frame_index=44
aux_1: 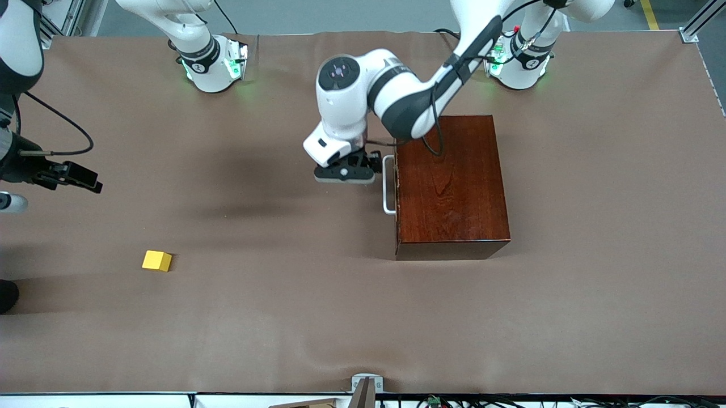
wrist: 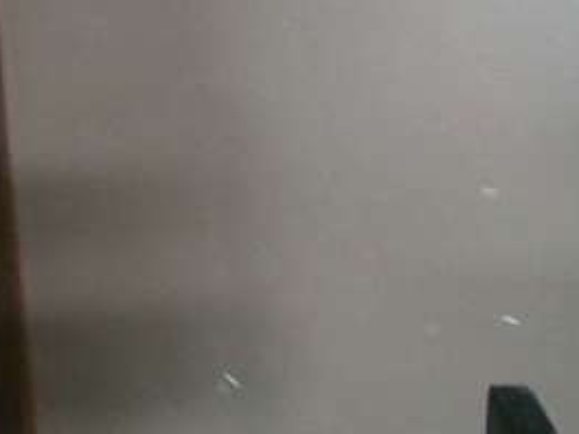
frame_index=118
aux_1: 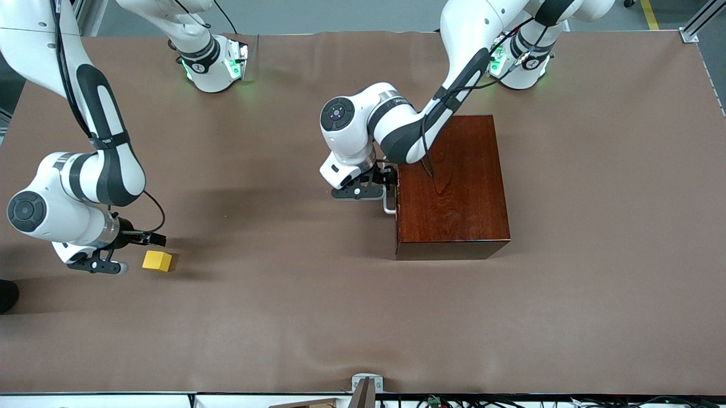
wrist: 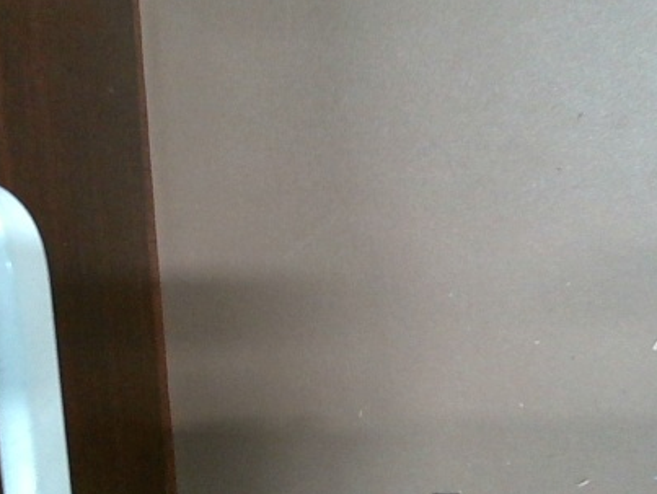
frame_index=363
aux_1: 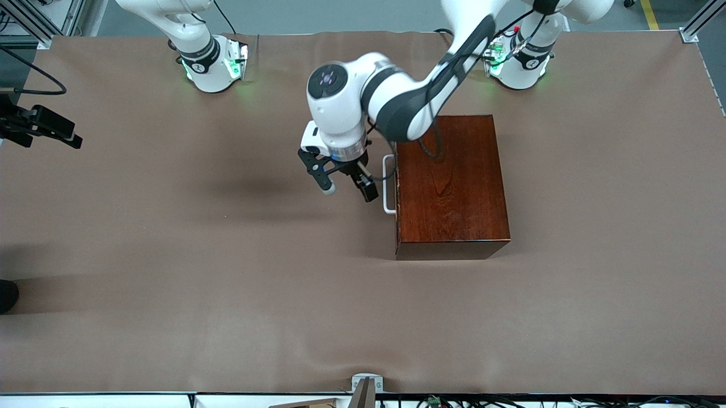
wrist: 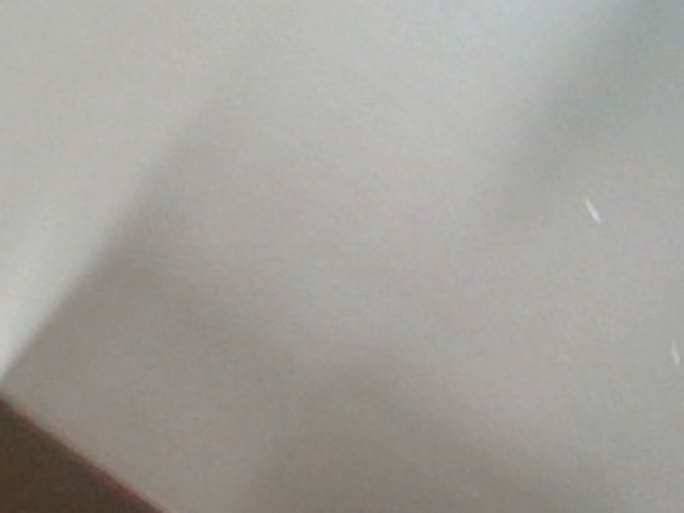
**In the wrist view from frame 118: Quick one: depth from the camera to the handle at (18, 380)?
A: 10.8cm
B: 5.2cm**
A

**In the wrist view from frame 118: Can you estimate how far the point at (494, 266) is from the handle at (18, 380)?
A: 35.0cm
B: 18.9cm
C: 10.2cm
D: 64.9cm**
B

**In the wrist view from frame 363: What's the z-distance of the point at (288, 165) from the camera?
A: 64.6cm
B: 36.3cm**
B

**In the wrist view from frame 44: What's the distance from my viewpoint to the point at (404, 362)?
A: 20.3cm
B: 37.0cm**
B

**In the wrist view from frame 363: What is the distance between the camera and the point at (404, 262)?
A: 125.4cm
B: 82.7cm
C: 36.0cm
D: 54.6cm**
C

